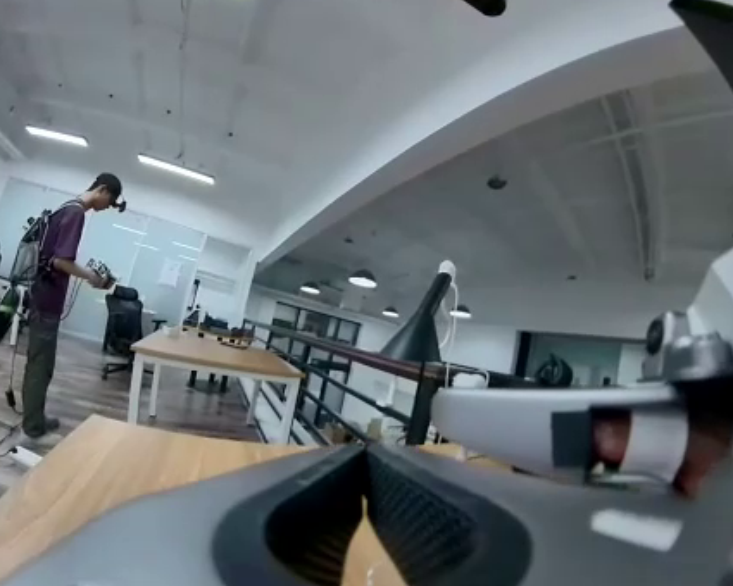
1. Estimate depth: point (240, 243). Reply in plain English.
From the viewpoint of this photo, point (240, 243) is 4.38 m away.
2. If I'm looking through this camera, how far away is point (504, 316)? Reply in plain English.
The picture puts point (504, 316) at a depth of 5.33 m.
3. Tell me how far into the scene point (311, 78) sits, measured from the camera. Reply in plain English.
The camera is separated from point (311, 78) by 2.26 m.
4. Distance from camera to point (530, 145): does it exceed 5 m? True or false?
False.
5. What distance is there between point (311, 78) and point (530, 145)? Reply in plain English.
The estimated distance from point (530, 145) to point (311, 78) is 2.39 m.
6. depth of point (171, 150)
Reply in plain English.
The depth of point (171, 150) is 3.49 m.
